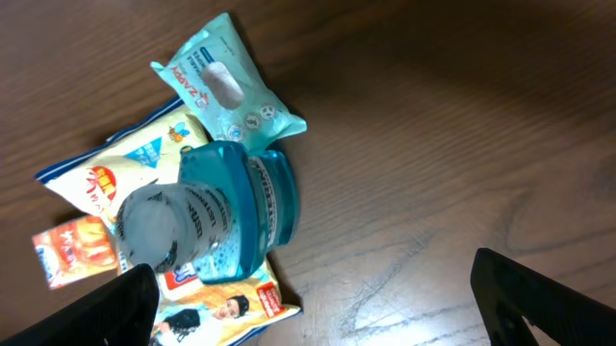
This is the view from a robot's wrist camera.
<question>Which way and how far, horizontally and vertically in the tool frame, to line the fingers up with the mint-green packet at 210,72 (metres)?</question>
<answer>0.078 m left, then 0.040 m up</answer>
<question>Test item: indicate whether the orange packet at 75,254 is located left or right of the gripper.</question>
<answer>Left</answer>
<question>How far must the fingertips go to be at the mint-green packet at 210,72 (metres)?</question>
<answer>Around 0.209 m</answer>
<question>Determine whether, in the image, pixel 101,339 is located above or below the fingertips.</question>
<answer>Below</answer>
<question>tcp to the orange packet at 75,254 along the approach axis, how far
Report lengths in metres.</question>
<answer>Around 0.146 m</answer>
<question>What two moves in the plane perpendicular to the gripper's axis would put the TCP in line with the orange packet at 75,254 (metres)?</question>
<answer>0.205 m left, then 0.110 m down</answer>
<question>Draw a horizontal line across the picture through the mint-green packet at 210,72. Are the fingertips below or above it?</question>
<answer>Below</answer>
